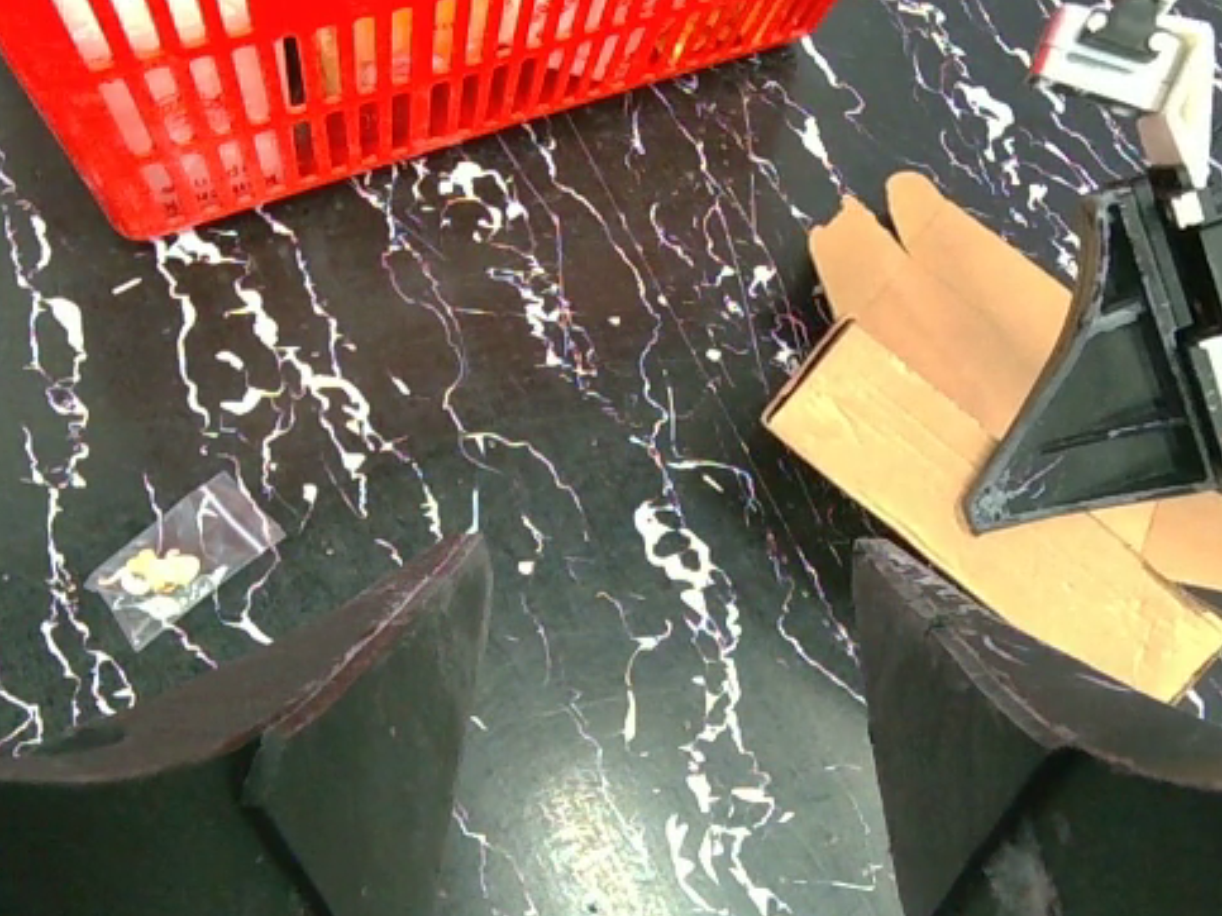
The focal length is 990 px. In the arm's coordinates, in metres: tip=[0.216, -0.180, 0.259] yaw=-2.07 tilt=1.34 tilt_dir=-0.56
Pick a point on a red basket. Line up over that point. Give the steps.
Red basket: at (251, 6)
Going straight down, the gripper lands at: (506, 773)
Offset right in the image ~ -0.116 m
Offset up in the image ~ 0.219 m
Image right, in the arm's axes = (cos(yaw), sin(yaw)) = (cos(-2.07), sin(-2.07)) = (-0.479, -0.878)
Image up, in the arm's axes = (-sin(yaw), cos(yaw)) = (0.878, -0.479)
Move = offset right * image right + offset up * image up = -0.116 * (-0.479, -0.878) + 0.219 * (0.878, -0.479) = (0.248, -0.003) m
Goal = tip + move = (0.216, -0.180) + (0.248, -0.003) = (0.464, -0.183) m
Length of the move = sqrt(0.248**2 + (-0.003)**2) = 0.248 m
Lined up to begin with (within 0.02 m)? 0.248 >= 0.02, so no
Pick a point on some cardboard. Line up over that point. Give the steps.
Cardboard: at (904, 403)
Going straight down, the gripper lands at: (506, 773)
Offset right in the image ~ 0.126 m
Offset up in the image ~ 0.122 m
Image right, in the arm's axes = (cos(yaw), sin(yaw)) = (cos(-2.07), sin(-2.07)) = (-0.479, -0.878)
Image up, in the arm's axes = (-sin(yaw), cos(yaw)) = (0.878, -0.479)
Move = offset right * image right + offset up * image up = 0.126 * (-0.479, -0.878) + 0.122 * (0.878, -0.479) = (0.047, -0.169) m
Goal = tip + move = (0.216, -0.180) + (0.047, -0.169) = (0.263, -0.349) m
Length of the move = sqrt(0.047**2 + (-0.169)**2) = 0.175 m
Lined up to begin with (within 0.02 m)? 0.175 >= 0.02, so no
